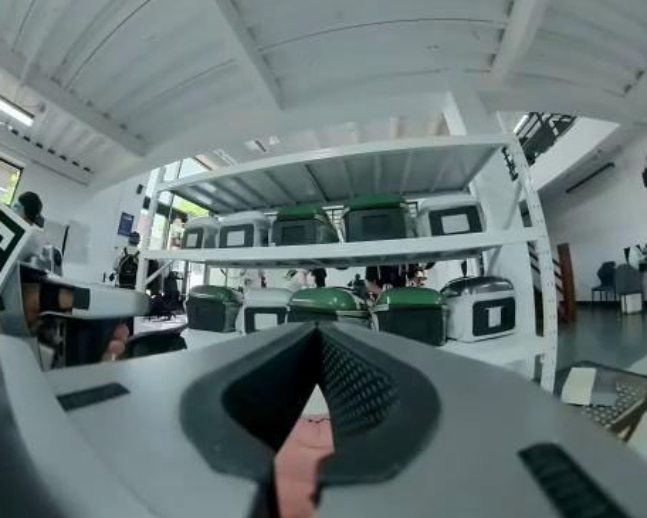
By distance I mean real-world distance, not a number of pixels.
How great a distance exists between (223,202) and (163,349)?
115.8 centimetres

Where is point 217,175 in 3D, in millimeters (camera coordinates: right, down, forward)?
(-560, -426, 997)

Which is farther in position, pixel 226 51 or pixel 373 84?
pixel 373 84

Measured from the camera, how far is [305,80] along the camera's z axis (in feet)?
4.671

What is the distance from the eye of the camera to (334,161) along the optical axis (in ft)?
3.118

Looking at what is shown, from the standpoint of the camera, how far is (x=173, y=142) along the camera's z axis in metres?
1.957

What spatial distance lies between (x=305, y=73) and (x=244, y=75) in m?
0.528

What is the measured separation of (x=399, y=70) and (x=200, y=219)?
1.917m

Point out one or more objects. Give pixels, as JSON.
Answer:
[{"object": "pink chair", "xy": [297, 474]}]

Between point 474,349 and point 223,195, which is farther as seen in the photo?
point 223,195

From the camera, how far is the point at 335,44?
109.0 cm

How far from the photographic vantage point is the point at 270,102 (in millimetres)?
1469

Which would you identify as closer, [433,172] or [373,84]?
[433,172]

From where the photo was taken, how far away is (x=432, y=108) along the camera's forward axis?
4.627ft

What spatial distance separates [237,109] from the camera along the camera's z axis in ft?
5.704

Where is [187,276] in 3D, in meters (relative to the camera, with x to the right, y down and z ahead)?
(-3.420, 0.525, 4.967)

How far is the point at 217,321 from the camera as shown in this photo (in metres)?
1.100

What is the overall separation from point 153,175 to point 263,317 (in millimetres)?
5152
